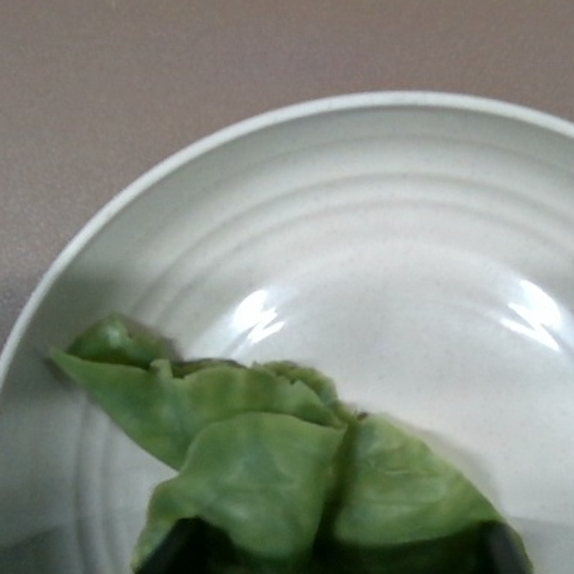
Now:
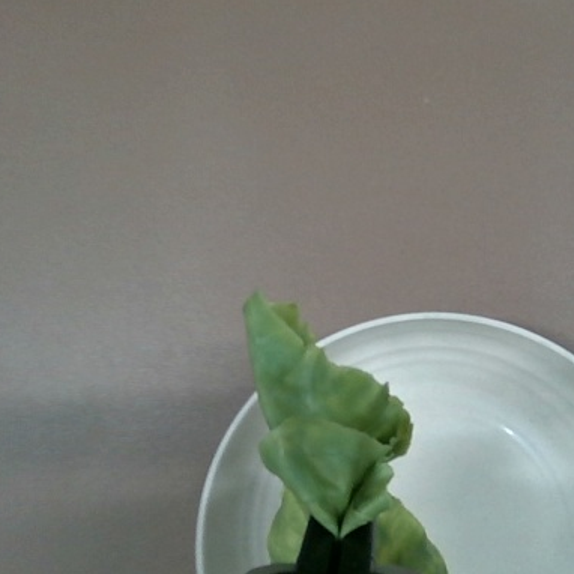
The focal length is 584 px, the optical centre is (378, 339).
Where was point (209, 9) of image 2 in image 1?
out of view
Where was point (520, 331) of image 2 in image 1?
[566, 124]
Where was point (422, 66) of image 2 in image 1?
out of view
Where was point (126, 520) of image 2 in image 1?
out of view
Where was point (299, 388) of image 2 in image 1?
moved
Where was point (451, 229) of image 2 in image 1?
out of view
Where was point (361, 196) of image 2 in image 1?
out of view
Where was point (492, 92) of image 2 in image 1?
out of view
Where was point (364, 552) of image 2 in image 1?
on the gripper
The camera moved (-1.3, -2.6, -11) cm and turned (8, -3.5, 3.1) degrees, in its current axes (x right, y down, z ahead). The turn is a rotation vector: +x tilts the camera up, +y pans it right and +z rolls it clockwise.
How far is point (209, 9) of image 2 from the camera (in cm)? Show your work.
Same point in image 1: out of view, so can't triangulate
Depth by eye ~ 28.0 cm
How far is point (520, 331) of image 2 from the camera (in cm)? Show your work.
Same point in image 1: (566, 124)
Lens distortion: small
With the camera's turn undone = (566, 124) rotated by (-8, 3.5, -3.1) degrees = (588, 199)
Parallax in y = 199 - 331 = -132 px
Pixels from centre = 199 - 339 = -140 px
Depth = (focal length * move down - pixels from centre * move ahead) / parallax = (584 * (-2.6) - (-140) * (-11)) / (-132) = (-1518.4 - 1540) / (-132) = -3058.4 / (-132) = 23.2 cm
